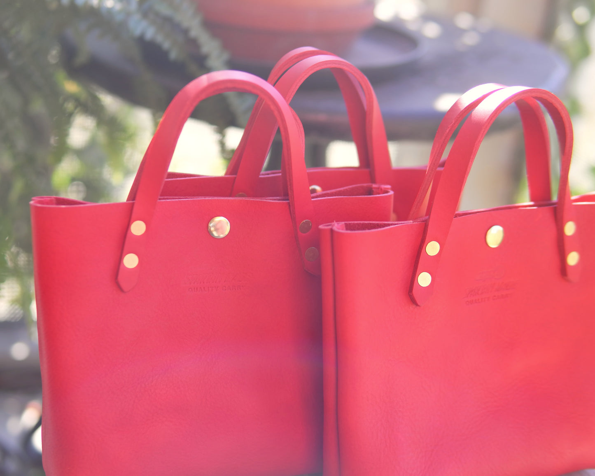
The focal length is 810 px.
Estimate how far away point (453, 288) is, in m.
0.65
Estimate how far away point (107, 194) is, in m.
1.02
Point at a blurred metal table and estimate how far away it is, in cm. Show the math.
Position in the image: (390, 68)
Opposite edges: (72, 71), (565, 71)
Apparent span = 565 - 72 = 493 px
Real span: about 54.2 cm
Distance = focal length * real span / apparent span = 810 * 54.2 / 493 = 89.1 cm
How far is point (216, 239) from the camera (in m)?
0.65
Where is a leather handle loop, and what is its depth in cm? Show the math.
Position in the image: (168, 145)
Opposite edges: (125, 233), (293, 117)
Apparent span = sqrt((293 - 125)^2 + (233 - 117)^2) = 204 px
Real span: about 15.5 cm
Distance = focal length * real span / apparent span = 810 * 15.5 / 204 = 61.5 cm
